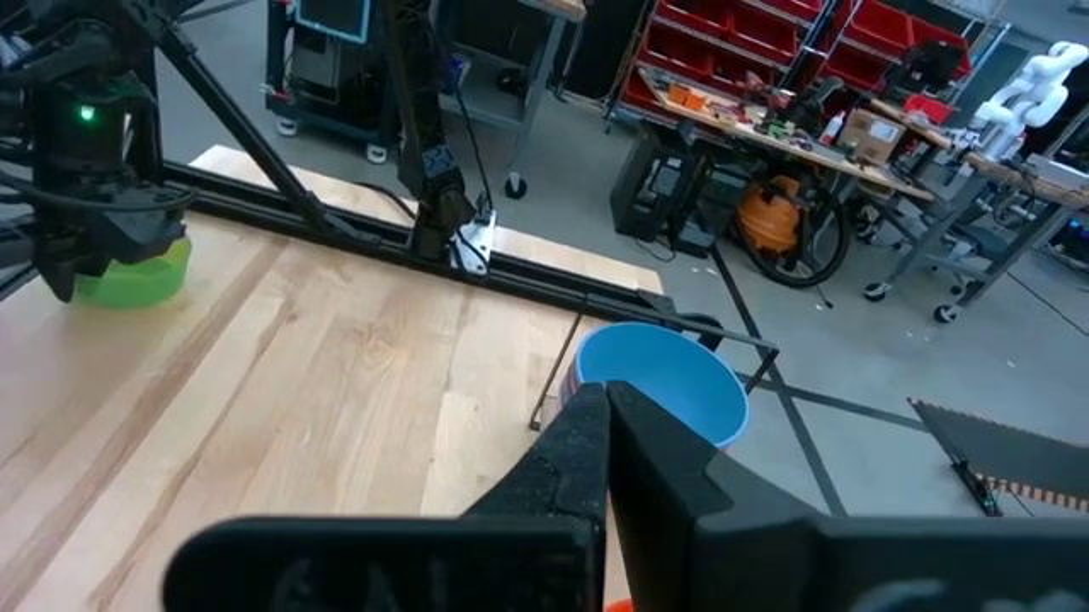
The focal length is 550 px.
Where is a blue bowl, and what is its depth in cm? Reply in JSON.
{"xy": [637, 354], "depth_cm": 51.8}
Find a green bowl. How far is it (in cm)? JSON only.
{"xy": [138, 286], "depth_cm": 54.1}
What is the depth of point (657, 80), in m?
3.187
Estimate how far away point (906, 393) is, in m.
2.648
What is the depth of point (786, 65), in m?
4.119
